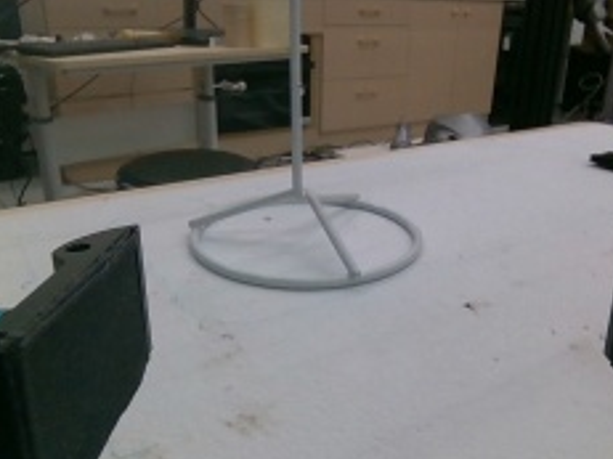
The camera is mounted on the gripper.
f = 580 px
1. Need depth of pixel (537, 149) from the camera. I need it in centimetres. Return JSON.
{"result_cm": 56.9}
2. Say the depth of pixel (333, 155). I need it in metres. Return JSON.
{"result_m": 2.951}
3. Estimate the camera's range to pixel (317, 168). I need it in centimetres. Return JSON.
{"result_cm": 49.0}
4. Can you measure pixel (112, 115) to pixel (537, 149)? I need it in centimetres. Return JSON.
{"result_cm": 150.4}
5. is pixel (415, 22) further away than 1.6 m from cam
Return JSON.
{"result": true}
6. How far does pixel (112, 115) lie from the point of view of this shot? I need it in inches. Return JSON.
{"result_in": 70.6}
